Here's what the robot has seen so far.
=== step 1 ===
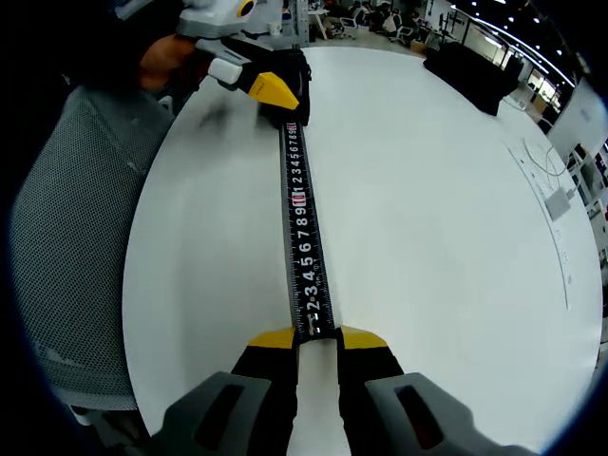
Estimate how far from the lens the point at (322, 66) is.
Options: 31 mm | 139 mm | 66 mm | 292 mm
292 mm
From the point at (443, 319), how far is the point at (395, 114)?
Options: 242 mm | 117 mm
242 mm
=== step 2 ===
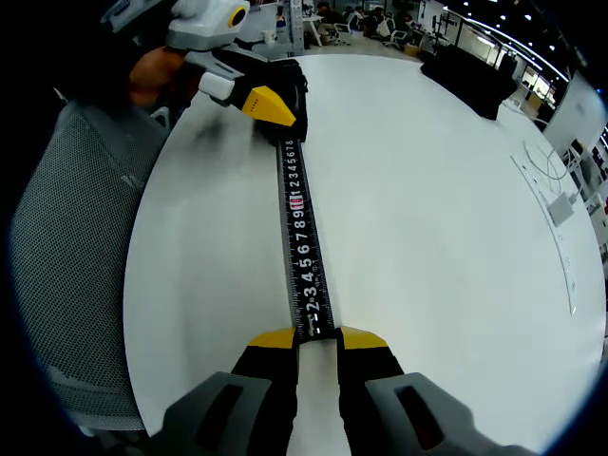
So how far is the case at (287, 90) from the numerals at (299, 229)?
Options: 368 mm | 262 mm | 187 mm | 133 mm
133 mm
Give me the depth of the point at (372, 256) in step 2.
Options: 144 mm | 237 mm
144 mm
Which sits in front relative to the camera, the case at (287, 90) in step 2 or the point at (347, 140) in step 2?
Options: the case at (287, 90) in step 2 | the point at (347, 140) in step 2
the case at (287, 90) in step 2
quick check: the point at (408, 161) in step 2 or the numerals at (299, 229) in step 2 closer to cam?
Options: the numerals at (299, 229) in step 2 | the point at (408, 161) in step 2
the numerals at (299, 229) in step 2
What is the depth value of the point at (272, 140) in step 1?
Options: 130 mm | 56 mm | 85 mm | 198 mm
198 mm
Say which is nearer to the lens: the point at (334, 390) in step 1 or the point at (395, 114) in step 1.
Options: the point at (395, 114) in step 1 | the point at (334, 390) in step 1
the point at (334, 390) in step 1
